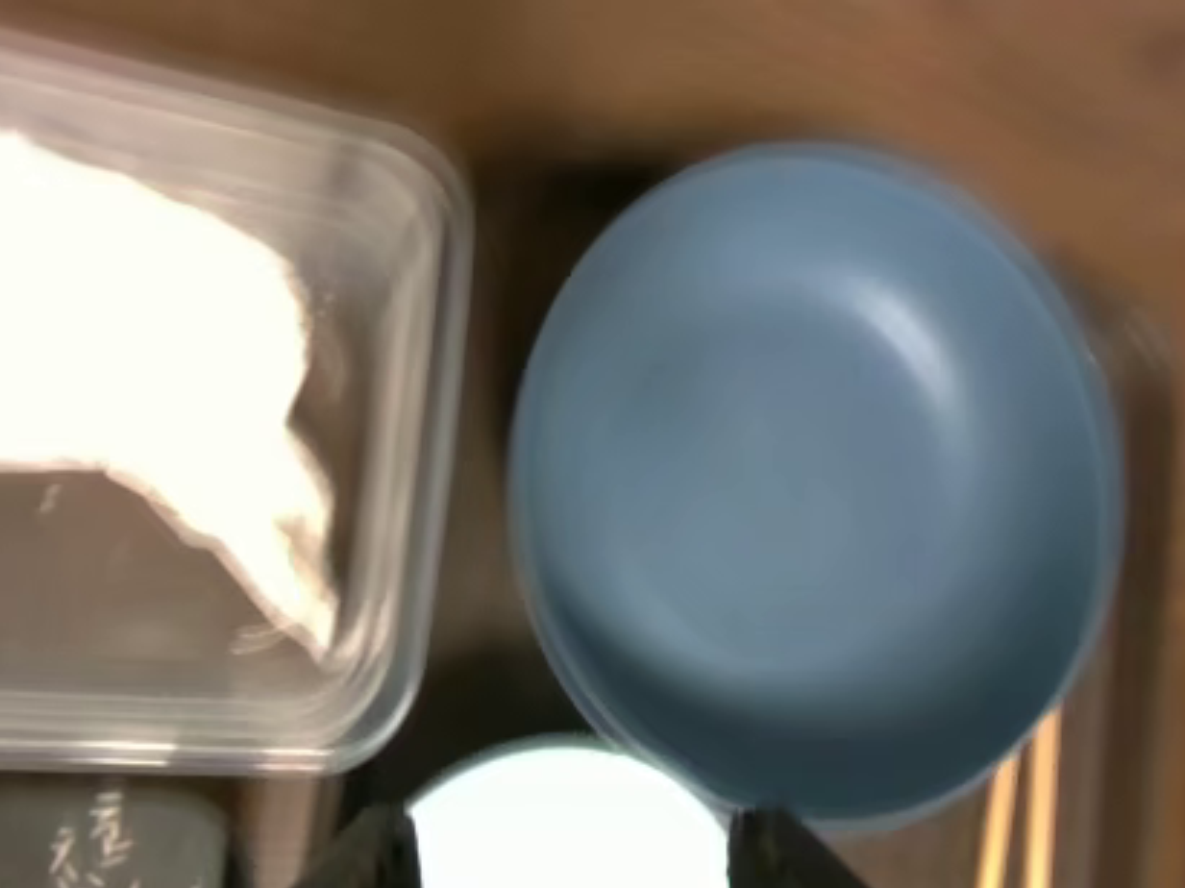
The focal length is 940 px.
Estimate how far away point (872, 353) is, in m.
0.330
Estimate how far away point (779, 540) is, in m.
0.320
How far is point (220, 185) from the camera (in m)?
0.224
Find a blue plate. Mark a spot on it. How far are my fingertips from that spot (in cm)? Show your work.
Where the fingertips would meet: at (568, 852), depth ≈ 9.5 cm
Blue plate: at (817, 480), depth ≈ 32.5 cm
Ahead = object depth - fingertip depth = 32.5 - 9.5 = 23.0 cm
Right of the fingertips ≈ 8.4 cm
Down from the fingertips ≈ -4.8 cm
Straight-line distance = √(ahead² + right² + down²) = √(23.0² + 8.4² + (-4.8)²) = 25.0 cm
